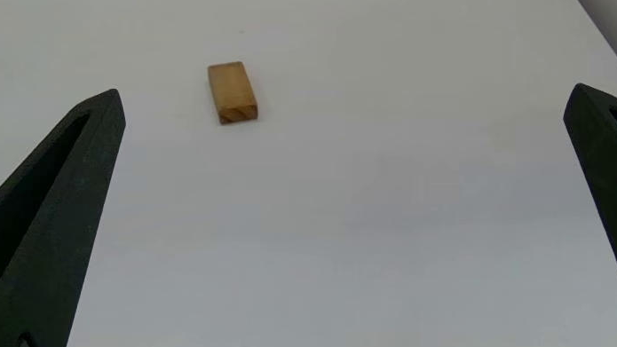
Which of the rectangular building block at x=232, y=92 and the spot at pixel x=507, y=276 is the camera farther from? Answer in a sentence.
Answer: The rectangular building block at x=232, y=92 is deeper.
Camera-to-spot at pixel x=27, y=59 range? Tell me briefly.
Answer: Somewhere near 0.470 m.
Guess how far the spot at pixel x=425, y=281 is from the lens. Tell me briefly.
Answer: 0.323 m.
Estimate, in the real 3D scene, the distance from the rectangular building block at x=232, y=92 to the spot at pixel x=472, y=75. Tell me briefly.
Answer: Straight line: 0.198 m.
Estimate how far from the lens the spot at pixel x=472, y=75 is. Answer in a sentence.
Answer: It's about 0.469 m away.
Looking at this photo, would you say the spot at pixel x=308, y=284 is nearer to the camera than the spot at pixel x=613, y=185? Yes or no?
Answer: no
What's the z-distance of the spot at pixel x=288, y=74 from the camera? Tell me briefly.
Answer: Roughly 0.464 m.
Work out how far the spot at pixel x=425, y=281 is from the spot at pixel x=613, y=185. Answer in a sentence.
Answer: The distance is about 0.224 m.
